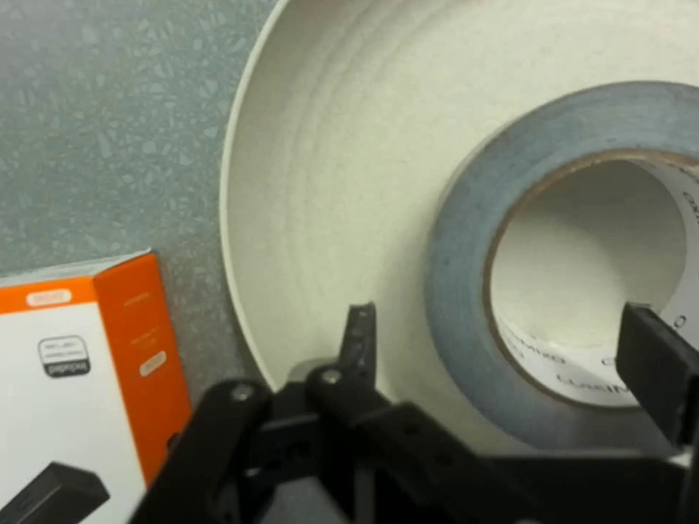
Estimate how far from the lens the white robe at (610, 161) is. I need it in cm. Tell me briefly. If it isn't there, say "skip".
skip
Quick one: depth of the surface at (536, 312)? I need it in cm. Answer in a sentence.
From where the picture was taken, the surface at (536, 312) is about 21.0 centimetres away.
Range to the masking tape at (457, 277)? I need it in cm. Answer in a sentence. If it isn't there, say "skip".
From where the picture was taken, the masking tape at (457, 277) is about 16.0 centimetres away.
Tell me the distance from the viewpoint to the surface at (243, 315). I need it in cm. Answer in a sentence.
Seen from the camera, the surface at (243, 315) lies at a depth of 20.1 centimetres.
